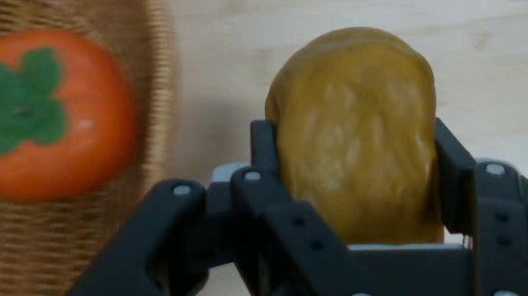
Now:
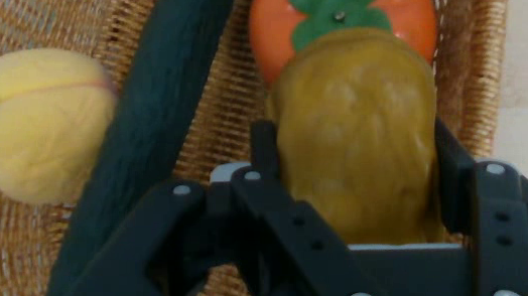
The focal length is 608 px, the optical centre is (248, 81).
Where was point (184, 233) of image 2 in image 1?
on the gripper
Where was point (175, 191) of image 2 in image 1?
on the gripper
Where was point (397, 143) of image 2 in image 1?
moved
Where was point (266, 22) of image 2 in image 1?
out of view
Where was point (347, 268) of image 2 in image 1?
on the gripper
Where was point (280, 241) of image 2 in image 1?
on the gripper
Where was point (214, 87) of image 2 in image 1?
out of view
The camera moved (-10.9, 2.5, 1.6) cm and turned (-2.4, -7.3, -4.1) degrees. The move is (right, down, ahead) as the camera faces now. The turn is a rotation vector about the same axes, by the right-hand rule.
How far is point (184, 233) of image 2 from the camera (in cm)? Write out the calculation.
Same point in image 1: it moves with the camera, so can't triangulate
Depth ≈ 13.3 cm
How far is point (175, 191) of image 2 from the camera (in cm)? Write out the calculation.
Same point in image 1: it moves with the camera, so can't triangulate
Depth ≈ 13.9 cm
